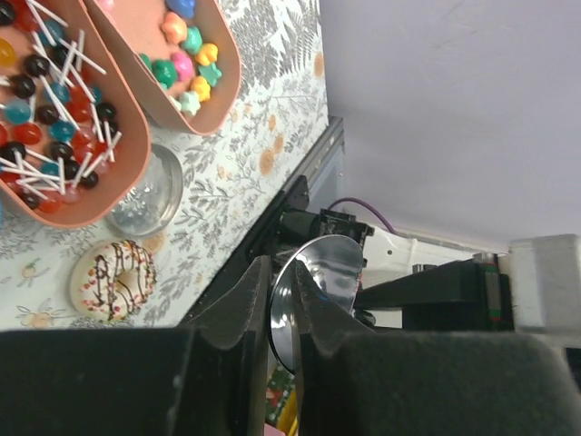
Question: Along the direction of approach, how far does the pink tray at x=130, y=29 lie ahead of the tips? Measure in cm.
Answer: 20.4 centimetres

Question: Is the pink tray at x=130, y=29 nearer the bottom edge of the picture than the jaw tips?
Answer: no

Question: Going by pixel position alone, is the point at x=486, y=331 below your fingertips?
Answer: yes

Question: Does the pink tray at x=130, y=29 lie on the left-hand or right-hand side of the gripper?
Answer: left

